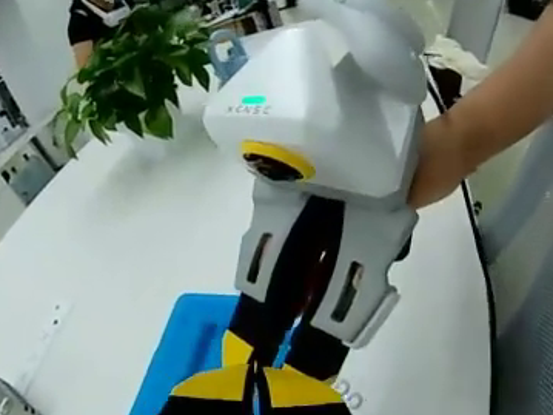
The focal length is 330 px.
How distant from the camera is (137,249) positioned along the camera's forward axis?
0.495 meters

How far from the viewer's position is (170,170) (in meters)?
0.652

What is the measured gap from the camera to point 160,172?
2.176 ft

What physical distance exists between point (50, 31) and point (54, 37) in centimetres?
7.8

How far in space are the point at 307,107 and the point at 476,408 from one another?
0.280m

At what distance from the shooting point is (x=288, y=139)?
3.70 inches

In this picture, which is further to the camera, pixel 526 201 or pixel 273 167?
pixel 526 201

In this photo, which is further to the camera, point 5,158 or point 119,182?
point 5,158

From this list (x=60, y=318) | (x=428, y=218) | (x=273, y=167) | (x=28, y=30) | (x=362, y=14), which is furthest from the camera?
(x=28, y=30)

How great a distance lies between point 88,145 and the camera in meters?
1.033

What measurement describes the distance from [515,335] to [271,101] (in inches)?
11.98

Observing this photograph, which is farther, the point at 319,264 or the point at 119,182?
the point at 119,182

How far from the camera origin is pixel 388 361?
26.3 cm

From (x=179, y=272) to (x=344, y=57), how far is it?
0.394 m

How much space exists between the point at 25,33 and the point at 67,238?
261.6 centimetres

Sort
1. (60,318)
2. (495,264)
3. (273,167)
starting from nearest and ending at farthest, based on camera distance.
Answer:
(273,167), (495,264), (60,318)

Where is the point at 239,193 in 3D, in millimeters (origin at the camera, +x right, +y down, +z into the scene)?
(-59, -22, 518)

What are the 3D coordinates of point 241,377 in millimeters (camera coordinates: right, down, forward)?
(-11, 58, 100)

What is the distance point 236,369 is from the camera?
0.107 meters

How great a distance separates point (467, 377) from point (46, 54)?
3184 millimetres

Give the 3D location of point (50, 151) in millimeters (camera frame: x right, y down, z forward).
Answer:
(-2469, -612, 2902)

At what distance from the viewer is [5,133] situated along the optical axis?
225.0 centimetres

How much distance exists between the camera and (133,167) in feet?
2.404
